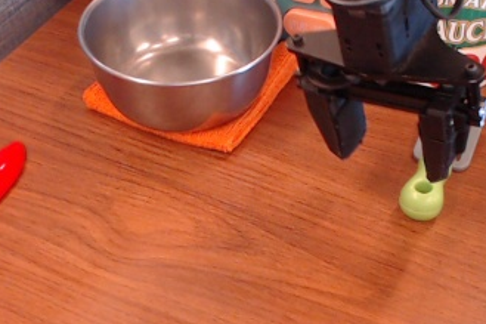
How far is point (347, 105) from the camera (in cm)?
46.2
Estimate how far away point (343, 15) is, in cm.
39.6
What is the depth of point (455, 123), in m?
0.411
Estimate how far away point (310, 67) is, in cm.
44.5
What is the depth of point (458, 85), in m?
0.394
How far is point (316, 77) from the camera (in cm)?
44.3
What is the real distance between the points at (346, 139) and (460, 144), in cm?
6.0
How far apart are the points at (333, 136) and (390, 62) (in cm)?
6.9
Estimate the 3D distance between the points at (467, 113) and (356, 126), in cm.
8.1
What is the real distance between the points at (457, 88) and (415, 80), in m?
0.020
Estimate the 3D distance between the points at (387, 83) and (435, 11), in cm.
4.0
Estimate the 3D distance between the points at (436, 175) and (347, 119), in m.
0.058
